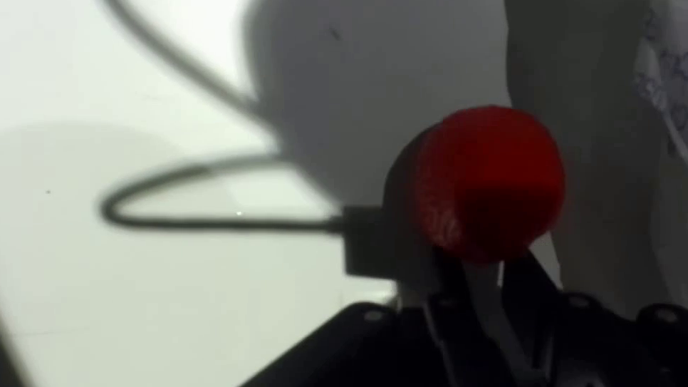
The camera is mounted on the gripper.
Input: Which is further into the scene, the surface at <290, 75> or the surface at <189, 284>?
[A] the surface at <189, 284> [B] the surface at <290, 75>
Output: A
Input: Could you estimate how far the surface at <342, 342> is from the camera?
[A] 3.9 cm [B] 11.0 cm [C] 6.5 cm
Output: B
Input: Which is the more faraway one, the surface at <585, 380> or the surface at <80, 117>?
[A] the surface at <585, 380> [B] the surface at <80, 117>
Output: B
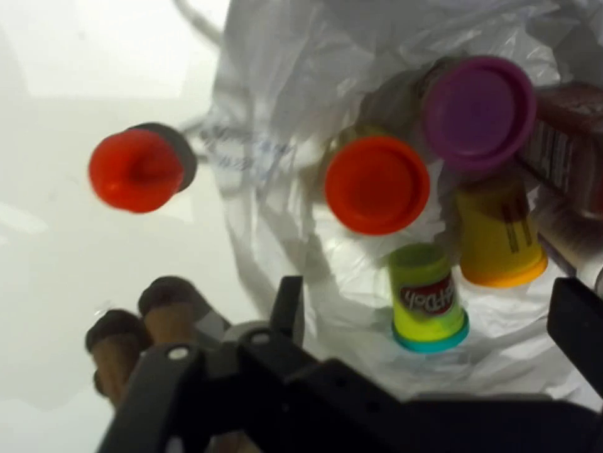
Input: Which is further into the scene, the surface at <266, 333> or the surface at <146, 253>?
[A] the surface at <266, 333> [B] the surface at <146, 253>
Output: B
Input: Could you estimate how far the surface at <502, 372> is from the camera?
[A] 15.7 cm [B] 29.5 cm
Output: B
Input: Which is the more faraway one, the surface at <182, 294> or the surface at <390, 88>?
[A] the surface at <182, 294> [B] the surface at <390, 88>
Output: A
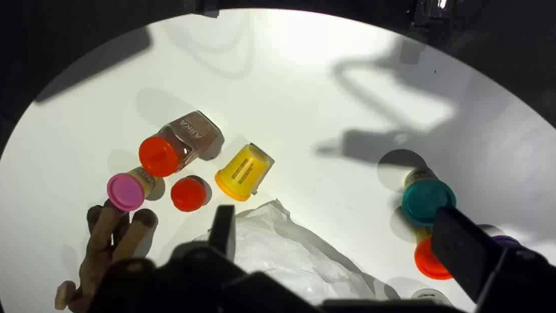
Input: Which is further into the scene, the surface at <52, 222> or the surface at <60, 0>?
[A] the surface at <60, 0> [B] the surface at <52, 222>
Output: A
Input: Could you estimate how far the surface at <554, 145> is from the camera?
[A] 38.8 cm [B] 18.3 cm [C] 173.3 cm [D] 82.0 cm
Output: A
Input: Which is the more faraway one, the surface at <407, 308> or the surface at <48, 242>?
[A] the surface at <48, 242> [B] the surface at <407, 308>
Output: A
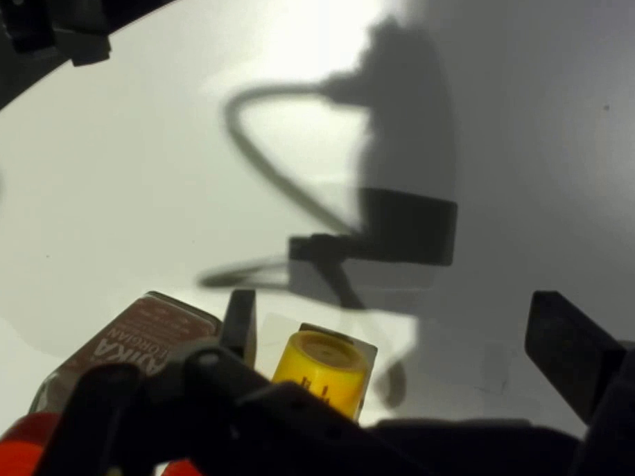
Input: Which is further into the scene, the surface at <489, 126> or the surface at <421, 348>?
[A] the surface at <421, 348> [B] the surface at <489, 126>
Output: A
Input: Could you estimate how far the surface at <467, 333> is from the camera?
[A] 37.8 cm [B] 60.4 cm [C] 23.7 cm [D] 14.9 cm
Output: C
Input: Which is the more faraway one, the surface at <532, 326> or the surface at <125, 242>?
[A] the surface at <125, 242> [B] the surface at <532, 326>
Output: A
